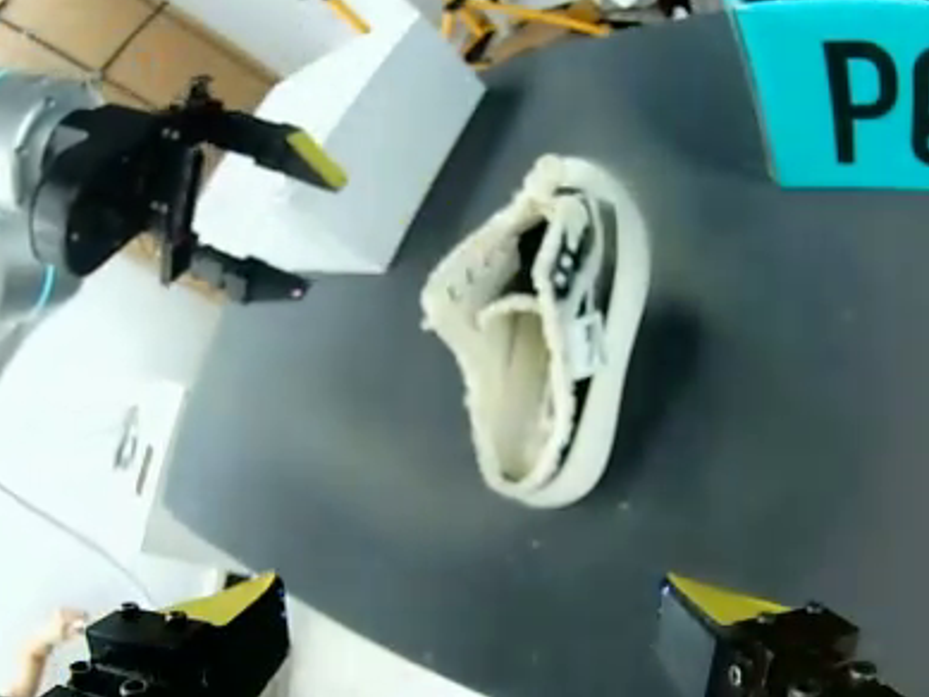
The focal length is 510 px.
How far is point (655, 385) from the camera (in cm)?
31.0
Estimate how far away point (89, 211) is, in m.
0.178
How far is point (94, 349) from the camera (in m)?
1.200
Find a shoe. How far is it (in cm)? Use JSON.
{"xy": [536, 301], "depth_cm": 28.4}
